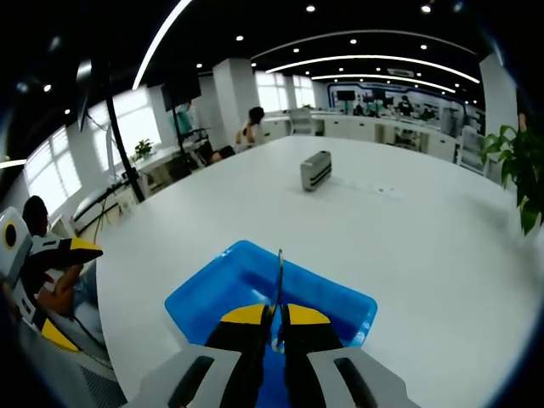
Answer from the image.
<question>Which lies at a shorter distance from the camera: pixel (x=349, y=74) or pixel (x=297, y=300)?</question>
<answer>pixel (x=297, y=300)</answer>
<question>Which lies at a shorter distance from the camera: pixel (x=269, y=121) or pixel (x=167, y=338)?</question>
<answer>pixel (x=167, y=338)</answer>
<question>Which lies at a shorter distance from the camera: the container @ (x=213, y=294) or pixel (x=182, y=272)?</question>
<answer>container @ (x=213, y=294)</answer>
